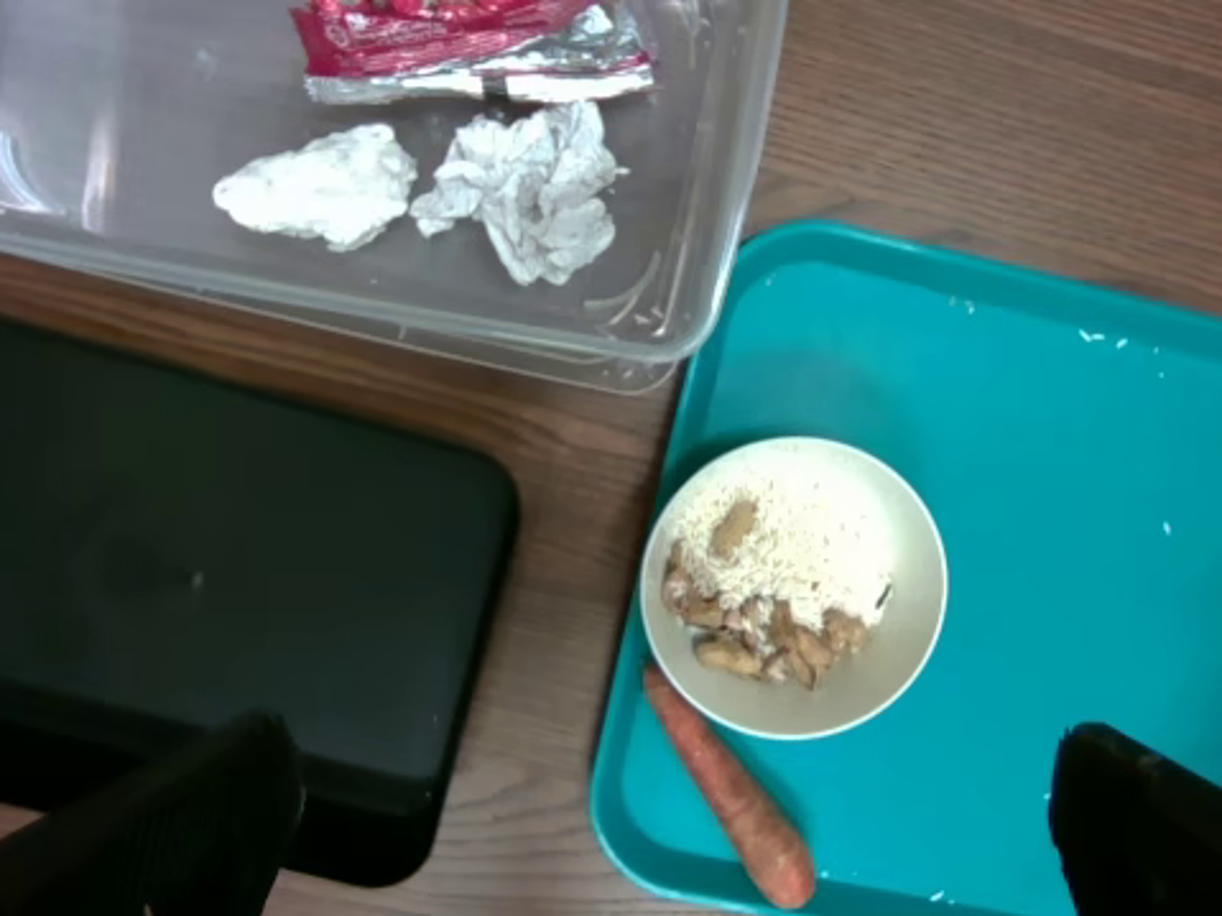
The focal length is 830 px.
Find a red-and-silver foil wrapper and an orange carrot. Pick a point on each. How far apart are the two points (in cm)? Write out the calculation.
Red-and-silver foil wrapper: at (582, 62), depth ≈ 30.8 cm
Orange carrot: at (774, 856), depth ≈ 35.1 cm
Difference across the image ≈ 32.6 cm
Depth difference = 35.1 - 30.8 = 4.3 cm
Distance = sqrt(difference across the image^2 + depth difference^2) = sqrt(32.6^2 + 4.3^2) = 32.9 cm
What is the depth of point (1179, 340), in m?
0.36
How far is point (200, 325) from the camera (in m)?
0.35
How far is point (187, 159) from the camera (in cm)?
33.7
